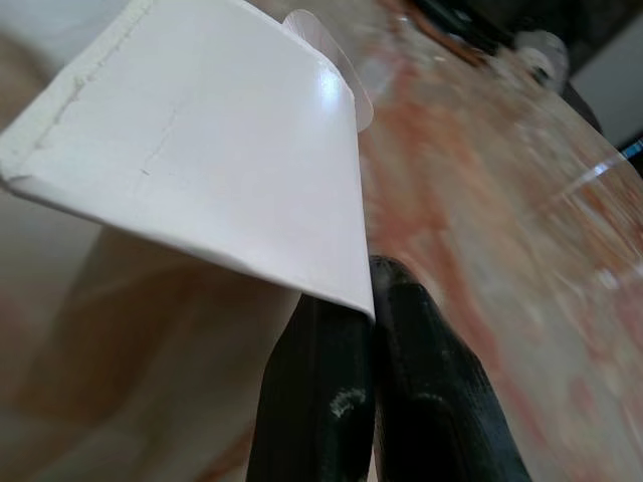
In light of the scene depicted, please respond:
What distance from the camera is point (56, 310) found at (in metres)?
0.10

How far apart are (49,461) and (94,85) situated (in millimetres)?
82

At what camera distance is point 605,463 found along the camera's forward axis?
0.646 feet

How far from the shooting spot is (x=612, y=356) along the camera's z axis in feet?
0.86

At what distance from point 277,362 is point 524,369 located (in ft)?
0.60

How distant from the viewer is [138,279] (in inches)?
4.71

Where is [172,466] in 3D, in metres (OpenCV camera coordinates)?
(-0.037, 0.057, 0.100)

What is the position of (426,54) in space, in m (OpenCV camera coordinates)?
(0.108, -0.188, 0.414)

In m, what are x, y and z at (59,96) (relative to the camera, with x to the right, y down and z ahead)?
(-0.039, -0.021, 0.061)

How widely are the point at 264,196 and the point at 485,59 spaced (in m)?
0.58

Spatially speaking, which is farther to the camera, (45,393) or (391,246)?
(391,246)

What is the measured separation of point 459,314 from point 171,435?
144 millimetres

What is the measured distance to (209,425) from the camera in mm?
110

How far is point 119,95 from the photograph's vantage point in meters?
0.07

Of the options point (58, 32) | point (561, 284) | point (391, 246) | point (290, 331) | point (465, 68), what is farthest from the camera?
point (465, 68)

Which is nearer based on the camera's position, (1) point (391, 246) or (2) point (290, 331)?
(2) point (290, 331)

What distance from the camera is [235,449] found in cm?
11.0

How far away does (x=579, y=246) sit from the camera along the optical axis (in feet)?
1.14

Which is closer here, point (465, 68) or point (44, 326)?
point (44, 326)

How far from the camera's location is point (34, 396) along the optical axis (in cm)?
9.4

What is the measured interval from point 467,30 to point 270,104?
0.47m

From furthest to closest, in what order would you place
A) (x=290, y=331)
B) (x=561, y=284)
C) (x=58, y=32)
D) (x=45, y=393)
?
(x=561, y=284) > (x=58, y=32) > (x=45, y=393) > (x=290, y=331)

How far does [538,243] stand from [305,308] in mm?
282
